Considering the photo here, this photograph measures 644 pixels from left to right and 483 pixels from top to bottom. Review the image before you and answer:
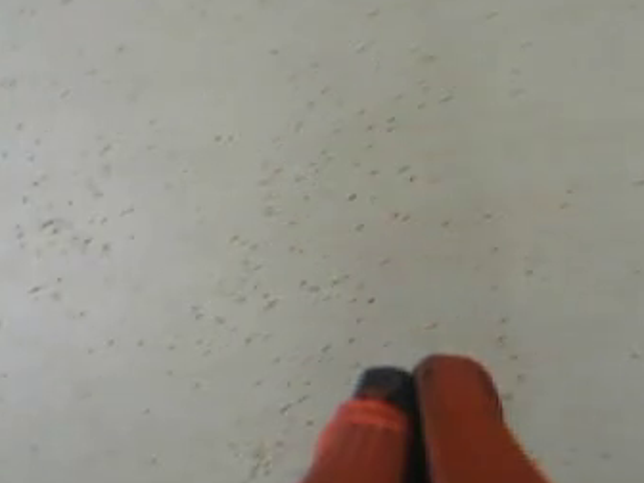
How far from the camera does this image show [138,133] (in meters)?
0.359

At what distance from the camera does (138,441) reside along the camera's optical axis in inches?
14.46

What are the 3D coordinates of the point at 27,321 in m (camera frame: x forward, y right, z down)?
(0.378, -0.112, 0.030)

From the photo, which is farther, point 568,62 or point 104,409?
point 104,409

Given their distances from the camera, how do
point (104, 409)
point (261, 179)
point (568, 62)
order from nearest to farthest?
point (568, 62)
point (261, 179)
point (104, 409)

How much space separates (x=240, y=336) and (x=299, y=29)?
0.114m

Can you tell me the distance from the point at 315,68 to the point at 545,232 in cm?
10.0

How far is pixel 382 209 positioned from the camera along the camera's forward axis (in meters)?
0.333

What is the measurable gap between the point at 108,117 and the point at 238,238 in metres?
0.068

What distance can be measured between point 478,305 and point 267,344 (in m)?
0.079

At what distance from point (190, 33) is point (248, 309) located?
0.340 feet

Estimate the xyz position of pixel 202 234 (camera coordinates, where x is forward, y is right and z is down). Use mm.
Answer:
(354, -44, -3)

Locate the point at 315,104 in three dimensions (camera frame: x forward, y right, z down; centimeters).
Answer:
(33.7, -0.2, -4.9)

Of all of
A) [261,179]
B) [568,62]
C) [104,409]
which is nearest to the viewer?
[568,62]

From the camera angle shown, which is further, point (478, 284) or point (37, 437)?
point (37, 437)

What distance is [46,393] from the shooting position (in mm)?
378

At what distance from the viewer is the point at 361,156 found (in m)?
0.333

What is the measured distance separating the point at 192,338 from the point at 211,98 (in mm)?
89

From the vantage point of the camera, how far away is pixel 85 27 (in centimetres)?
36.2

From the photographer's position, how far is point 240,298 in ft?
1.153

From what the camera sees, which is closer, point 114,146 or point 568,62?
point 568,62

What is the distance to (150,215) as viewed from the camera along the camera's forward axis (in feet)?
1.181

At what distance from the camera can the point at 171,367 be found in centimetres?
36.1
